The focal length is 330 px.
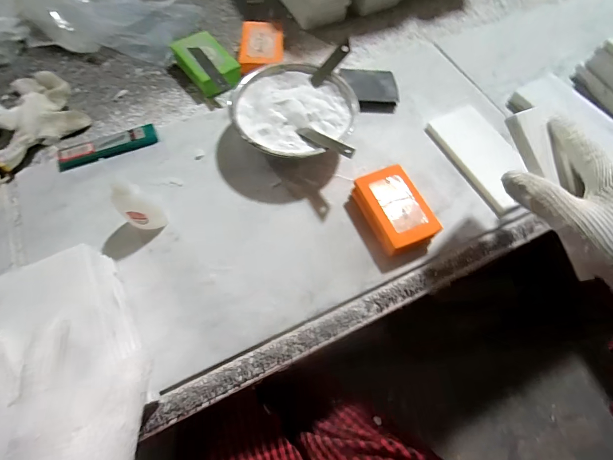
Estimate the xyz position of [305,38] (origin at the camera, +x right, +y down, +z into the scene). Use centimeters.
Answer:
(-0.1, -30.8, 53.2)

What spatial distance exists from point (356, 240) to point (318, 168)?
106mm

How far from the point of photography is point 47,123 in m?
0.407

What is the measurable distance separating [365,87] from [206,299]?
34.3 centimetres

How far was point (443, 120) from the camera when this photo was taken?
17.83 inches

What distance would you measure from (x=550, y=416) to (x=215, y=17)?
1362mm

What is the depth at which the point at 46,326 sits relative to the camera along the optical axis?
0.820 feet

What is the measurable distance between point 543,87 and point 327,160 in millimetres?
325

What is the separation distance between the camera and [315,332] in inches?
13.17

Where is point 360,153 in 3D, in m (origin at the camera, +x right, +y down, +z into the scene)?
(0.069, -0.097, 0.423)

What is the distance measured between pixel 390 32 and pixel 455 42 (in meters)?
0.108

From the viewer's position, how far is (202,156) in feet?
1.352

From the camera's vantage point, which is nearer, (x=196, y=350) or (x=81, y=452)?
(x=81, y=452)

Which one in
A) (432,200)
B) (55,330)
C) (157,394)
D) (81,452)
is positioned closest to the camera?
(81,452)

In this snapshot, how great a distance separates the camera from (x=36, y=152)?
1.346 ft

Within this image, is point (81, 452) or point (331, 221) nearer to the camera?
point (81, 452)

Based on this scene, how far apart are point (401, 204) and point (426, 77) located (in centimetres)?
25.0

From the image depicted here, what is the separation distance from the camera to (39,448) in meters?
0.194

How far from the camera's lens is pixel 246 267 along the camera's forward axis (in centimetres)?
35.4

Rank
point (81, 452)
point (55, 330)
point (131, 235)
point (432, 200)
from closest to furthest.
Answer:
point (81, 452) < point (55, 330) < point (131, 235) < point (432, 200)

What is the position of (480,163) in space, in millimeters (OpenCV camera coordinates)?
(217, -83, 411)

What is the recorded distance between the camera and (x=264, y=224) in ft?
1.233
